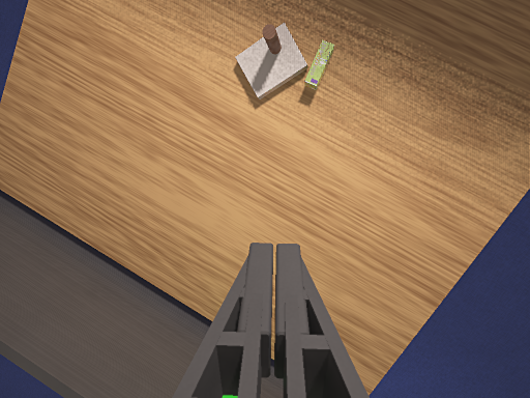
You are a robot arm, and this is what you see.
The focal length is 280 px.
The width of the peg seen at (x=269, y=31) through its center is 1.9cm.
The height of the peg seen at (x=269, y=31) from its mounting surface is 6.0cm.
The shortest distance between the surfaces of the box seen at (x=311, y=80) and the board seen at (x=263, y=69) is 0.7cm.
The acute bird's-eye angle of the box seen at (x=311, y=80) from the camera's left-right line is 66°.
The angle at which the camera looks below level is 76°.
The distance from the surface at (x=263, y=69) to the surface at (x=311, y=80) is 8.1cm.
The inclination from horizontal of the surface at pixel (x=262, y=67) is 0°.
